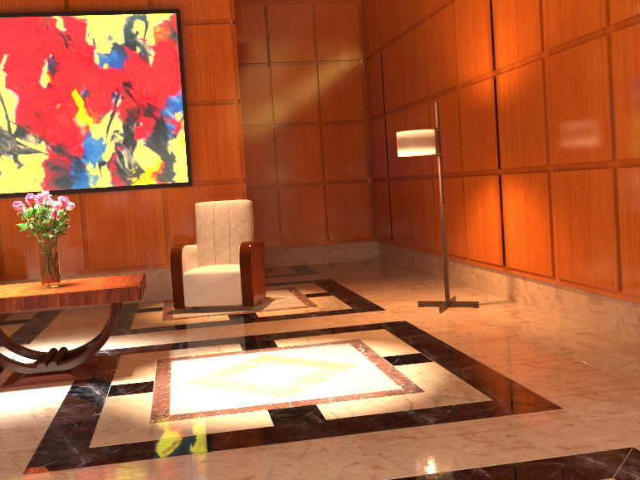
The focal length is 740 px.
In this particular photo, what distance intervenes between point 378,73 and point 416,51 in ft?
4.81

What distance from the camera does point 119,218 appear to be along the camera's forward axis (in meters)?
7.21

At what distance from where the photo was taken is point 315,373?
4175mm

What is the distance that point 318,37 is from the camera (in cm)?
967

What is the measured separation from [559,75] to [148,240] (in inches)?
165

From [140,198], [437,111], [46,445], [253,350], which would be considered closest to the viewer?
[46,445]

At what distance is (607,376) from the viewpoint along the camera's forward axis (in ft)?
12.4

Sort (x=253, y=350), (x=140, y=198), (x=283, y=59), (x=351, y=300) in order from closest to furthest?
(x=253, y=350)
(x=351, y=300)
(x=140, y=198)
(x=283, y=59)

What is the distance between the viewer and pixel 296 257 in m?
9.84

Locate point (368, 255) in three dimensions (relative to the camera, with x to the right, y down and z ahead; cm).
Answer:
(66, 21, 1004)

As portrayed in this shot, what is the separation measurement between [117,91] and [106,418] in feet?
14.1

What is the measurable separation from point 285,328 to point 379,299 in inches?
53.2

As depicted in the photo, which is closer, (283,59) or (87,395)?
(87,395)

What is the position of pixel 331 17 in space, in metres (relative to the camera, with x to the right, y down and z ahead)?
(0.15, -2.96, 9.68)

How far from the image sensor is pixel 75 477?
282cm

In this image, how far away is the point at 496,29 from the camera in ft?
19.2

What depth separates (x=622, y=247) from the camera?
4.46 meters

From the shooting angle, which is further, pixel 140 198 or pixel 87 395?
pixel 140 198

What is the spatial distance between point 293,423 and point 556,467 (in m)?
1.16

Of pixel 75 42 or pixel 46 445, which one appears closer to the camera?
pixel 46 445

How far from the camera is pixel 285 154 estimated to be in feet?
31.8

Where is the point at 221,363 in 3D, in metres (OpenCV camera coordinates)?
(-0.61, 0.76, 4.55)

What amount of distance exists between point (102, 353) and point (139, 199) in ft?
8.23
